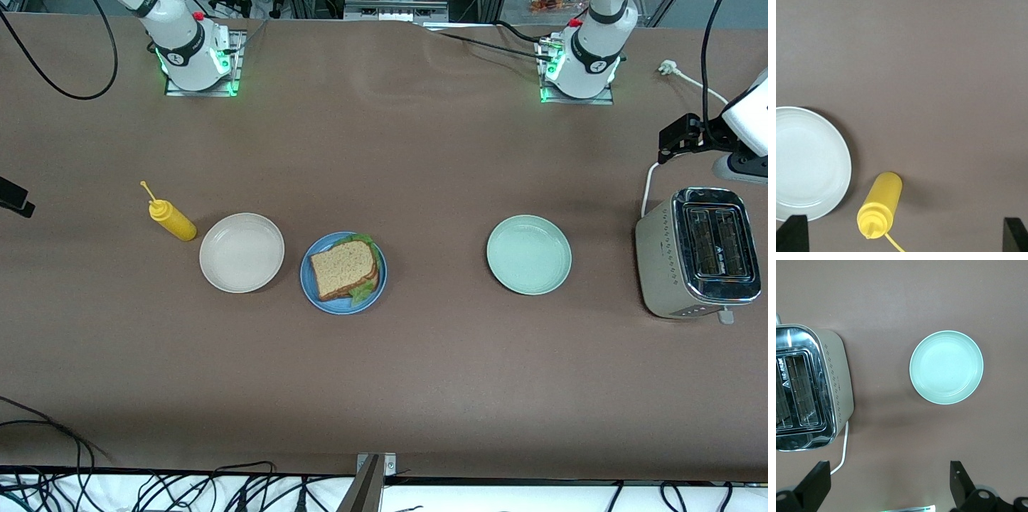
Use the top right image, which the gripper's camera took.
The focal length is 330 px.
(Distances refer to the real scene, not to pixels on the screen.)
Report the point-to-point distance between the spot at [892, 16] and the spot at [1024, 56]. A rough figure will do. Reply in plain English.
About 22 cm apart.
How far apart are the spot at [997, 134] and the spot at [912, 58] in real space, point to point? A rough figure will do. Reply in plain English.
Straight line: 19 cm.
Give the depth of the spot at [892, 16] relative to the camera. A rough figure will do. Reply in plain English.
About 53 cm.
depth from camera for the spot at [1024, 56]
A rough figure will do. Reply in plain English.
It's roughly 52 cm from the lens.
